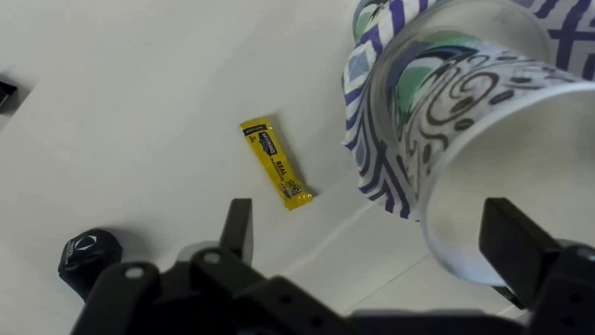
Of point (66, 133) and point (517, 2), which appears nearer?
point (517, 2)

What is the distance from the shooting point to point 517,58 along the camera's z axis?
17.3cm

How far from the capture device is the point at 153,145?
1.268 ft

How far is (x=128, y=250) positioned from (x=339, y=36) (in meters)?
0.305

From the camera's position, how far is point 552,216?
0.199 meters

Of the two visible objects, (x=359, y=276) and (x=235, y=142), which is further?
(x=359, y=276)

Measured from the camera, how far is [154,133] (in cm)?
38.0

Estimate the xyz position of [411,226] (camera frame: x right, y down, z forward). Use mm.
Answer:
(126, 65, 489)

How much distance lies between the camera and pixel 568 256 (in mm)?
118

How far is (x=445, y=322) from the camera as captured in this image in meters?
0.095

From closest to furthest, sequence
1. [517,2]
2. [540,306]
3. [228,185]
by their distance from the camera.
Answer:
[540,306] → [517,2] → [228,185]

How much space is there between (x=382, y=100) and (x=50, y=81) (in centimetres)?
26.1

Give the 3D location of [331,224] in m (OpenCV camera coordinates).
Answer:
(0.036, 0.061, 0.473)

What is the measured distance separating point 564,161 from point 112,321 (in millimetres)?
187

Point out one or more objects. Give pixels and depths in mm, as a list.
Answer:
- yellow packet [276, 164]: 407 mm

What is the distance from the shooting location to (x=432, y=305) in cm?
58.2

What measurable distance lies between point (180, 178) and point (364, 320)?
1.117 feet

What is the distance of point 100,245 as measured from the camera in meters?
0.413
